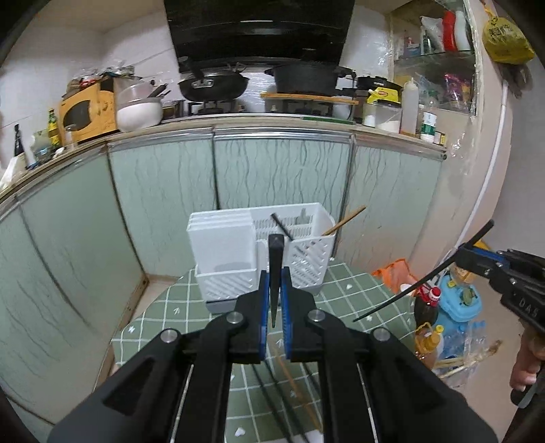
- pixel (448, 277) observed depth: 0.677 metres.
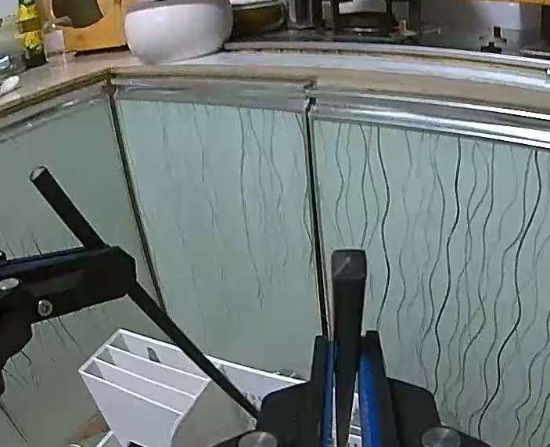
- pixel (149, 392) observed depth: 0.321 metres.
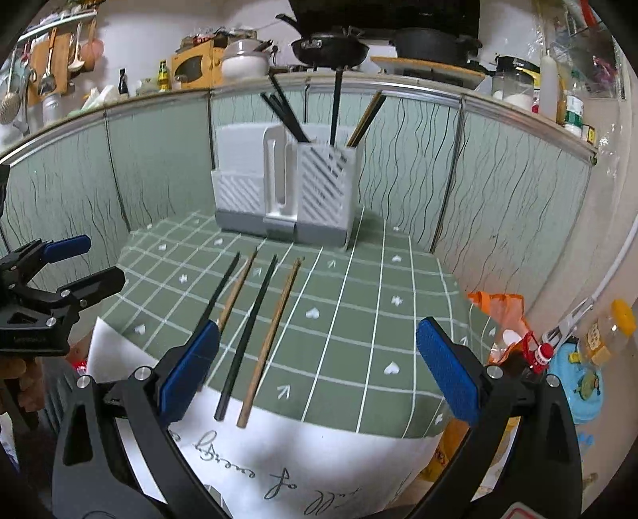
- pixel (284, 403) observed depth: 0.190 metres.
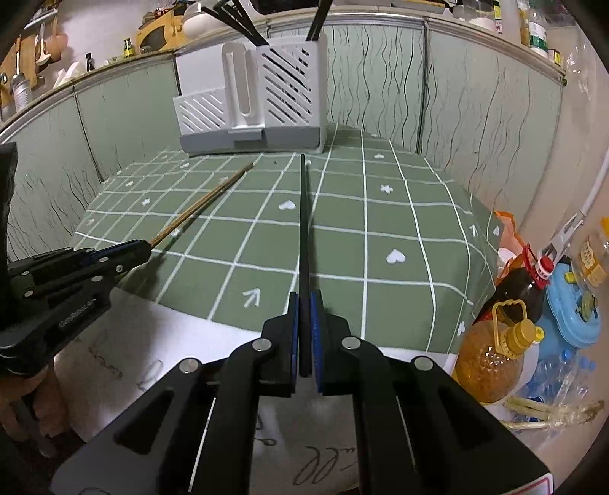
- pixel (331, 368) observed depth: 0.071 metres.
